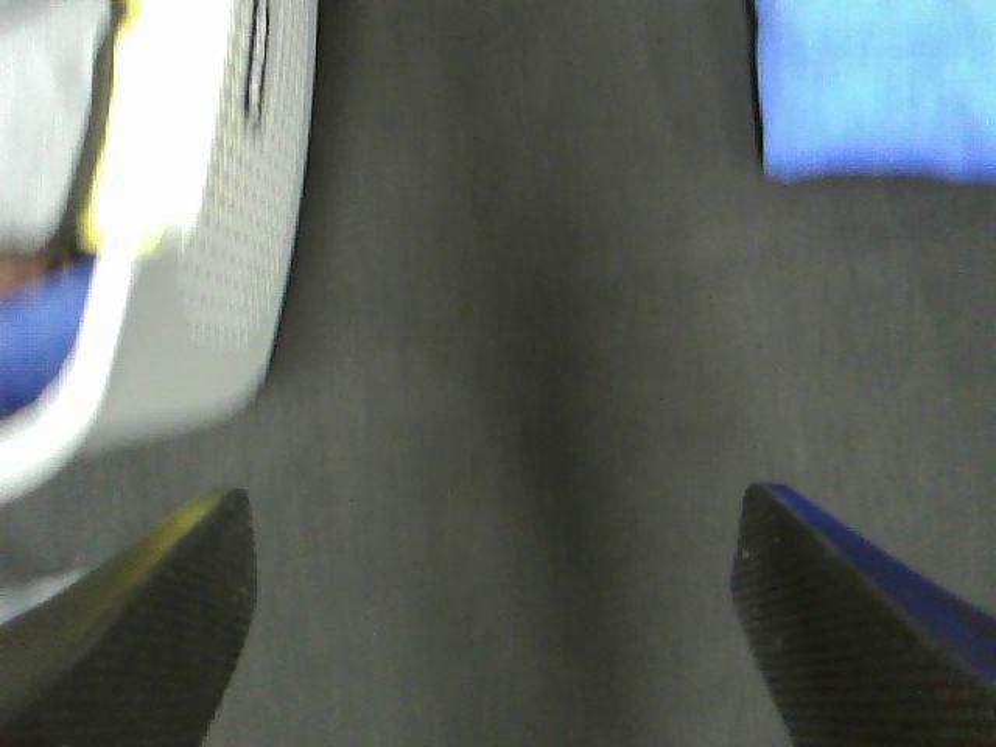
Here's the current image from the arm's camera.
If the end effector wanted to touch the cloth near (876,86), how should it shift along each of its own axes?
1) 7in left, then 2in up, then 11in forward 2) 7in left, then 2in down, then 11in forward 3) 7in right, then 2in up, then 11in forward 4) 7in right, then 2in down, then 11in forward

3

